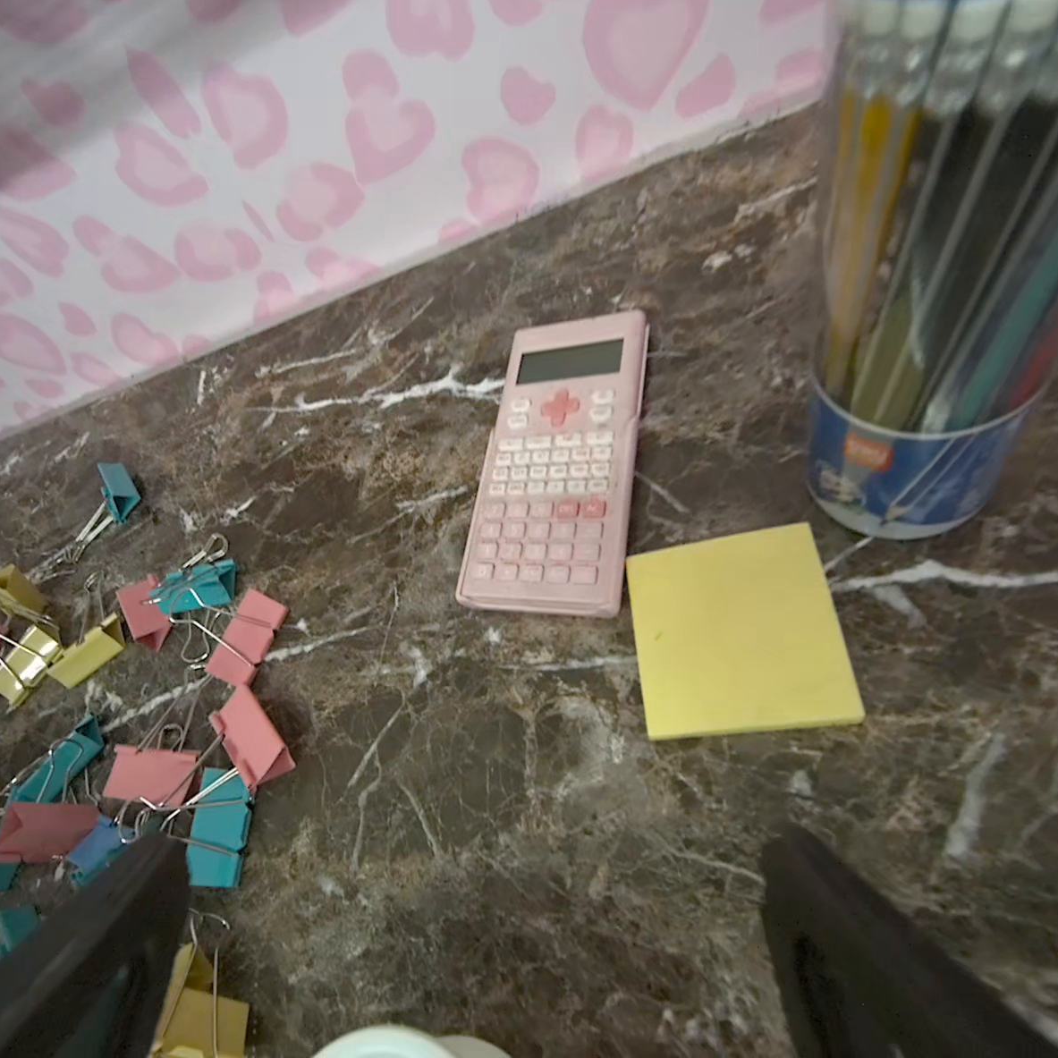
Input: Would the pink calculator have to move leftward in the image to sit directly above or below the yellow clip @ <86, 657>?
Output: yes
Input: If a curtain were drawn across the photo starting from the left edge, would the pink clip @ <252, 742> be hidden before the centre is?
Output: yes
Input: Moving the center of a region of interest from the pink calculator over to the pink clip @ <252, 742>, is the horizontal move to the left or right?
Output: left
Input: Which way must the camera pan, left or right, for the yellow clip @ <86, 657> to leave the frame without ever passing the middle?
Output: right
